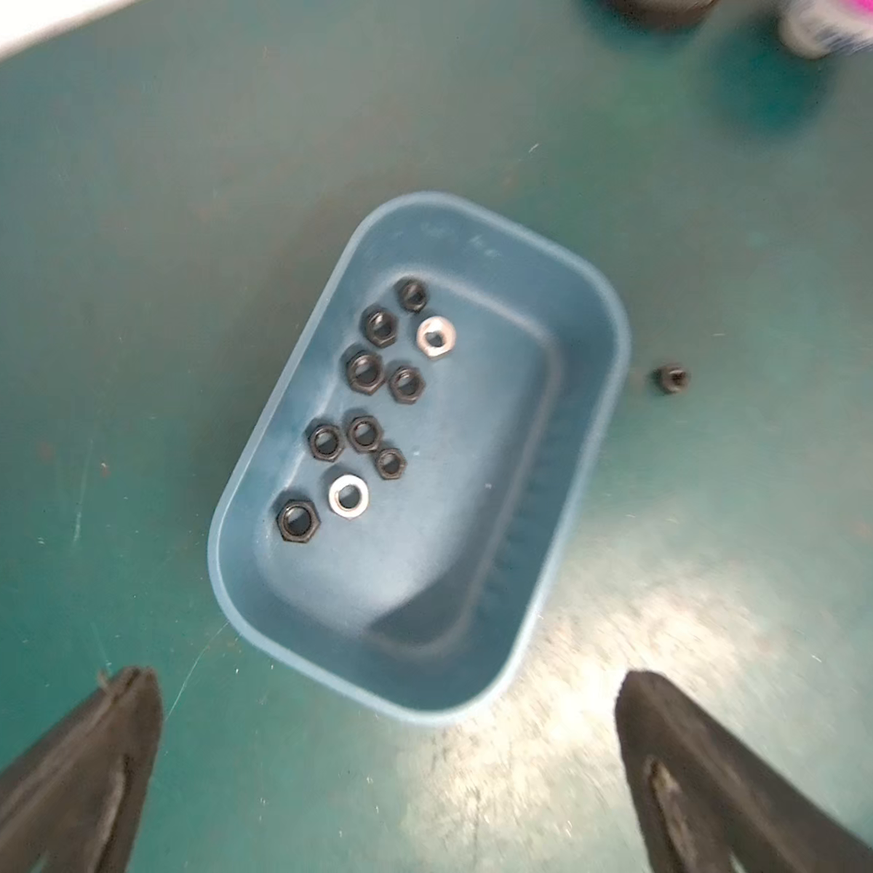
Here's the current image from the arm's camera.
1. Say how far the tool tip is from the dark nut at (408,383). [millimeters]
The Euclidean distance from the gripper fingertips to the dark nut at (408,383) is 233 mm.
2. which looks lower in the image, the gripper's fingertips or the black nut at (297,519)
In the image, the gripper's fingertips appear lower than the black nut at (297,519).
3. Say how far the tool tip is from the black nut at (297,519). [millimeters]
The Euclidean distance from the gripper fingertips to the black nut at (297,519) is 210 mm.
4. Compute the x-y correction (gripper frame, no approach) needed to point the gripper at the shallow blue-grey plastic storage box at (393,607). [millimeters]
The in-plane displacement from the gripper axis to the shallow blue-grey plastic storage box at (393,607) amounts to 3 mm to the right and 137 mm down.
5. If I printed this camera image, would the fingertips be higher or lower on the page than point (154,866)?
The fingertips are higher in the camera image.
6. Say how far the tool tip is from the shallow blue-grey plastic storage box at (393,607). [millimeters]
The Euclidean distance from the gripper fingertips to the shallow blue-grey plastic storage box at (393,607) is 205 mm.
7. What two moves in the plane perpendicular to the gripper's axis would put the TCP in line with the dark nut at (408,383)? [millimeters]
The alignment correction needed for the dark nut at (408,383) in the gripper frame is 13 mm to the right and 33 mm down.
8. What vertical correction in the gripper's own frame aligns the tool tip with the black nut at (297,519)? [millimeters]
In the gripper's frame, the vertical correction needed to align with the black nut at (297,519) is 95 mm down.
